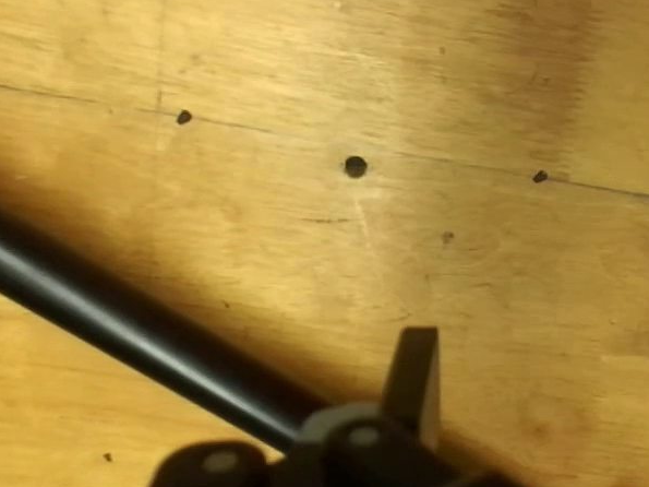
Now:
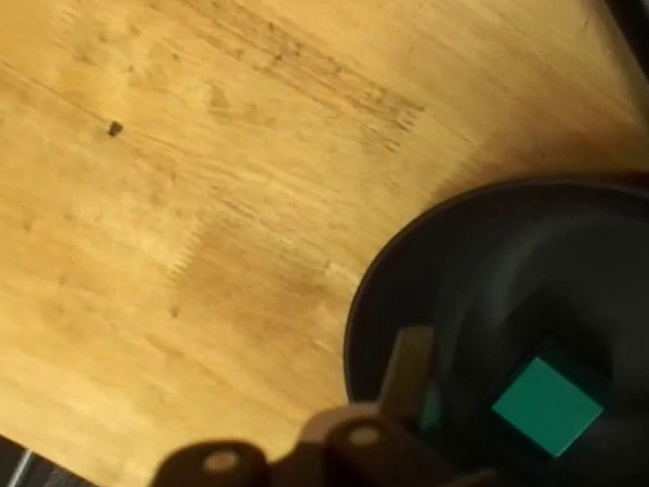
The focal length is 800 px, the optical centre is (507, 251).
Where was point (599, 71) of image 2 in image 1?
out of view
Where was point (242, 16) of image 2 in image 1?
out of view
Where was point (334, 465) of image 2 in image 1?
on the gripper
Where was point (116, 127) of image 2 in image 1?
out of view
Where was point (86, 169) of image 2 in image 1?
out of view
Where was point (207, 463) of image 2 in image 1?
on the gripper
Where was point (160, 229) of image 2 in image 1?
out of view
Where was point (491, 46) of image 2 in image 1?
out of view
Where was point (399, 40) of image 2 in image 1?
out of view
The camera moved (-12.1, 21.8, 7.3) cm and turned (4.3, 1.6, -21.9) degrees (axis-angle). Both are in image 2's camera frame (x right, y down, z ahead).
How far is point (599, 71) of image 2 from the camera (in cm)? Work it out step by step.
Same point in image 1: out of view, so can't triangulate
Estimated depth ≈ 30.9 cm
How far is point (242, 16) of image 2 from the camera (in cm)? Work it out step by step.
Same point in image 1: out of view, so can't triangulate
Estimated depth ≈ 30.5 cm
